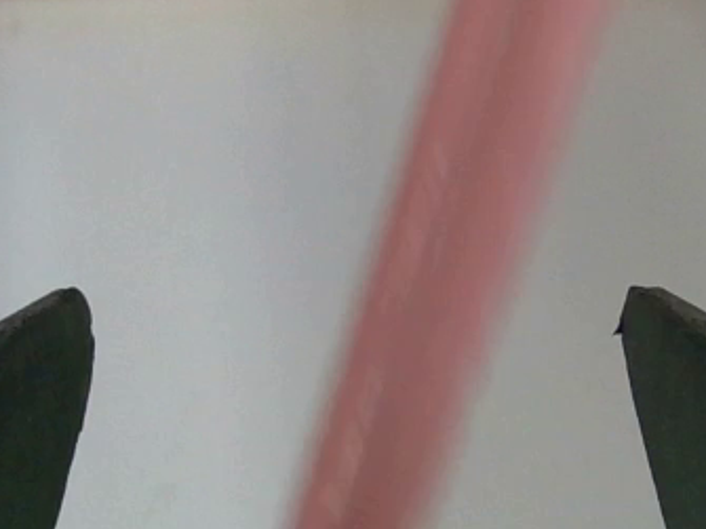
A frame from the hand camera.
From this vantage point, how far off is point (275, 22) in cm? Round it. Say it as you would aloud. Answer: Forty-three centimetres.
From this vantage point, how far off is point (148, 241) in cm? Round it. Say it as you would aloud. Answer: Forty-two centimetres.
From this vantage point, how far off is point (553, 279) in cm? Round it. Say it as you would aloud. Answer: Forty-two centimetres.
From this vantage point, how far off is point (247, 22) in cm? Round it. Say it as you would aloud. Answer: Forty-three centimetres.
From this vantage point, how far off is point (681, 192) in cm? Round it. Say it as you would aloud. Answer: Forty-three centimetres.
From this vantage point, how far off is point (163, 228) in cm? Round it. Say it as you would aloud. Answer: Forty-two centimetres.
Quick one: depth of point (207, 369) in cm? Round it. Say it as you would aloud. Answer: Forty-two centimetres.
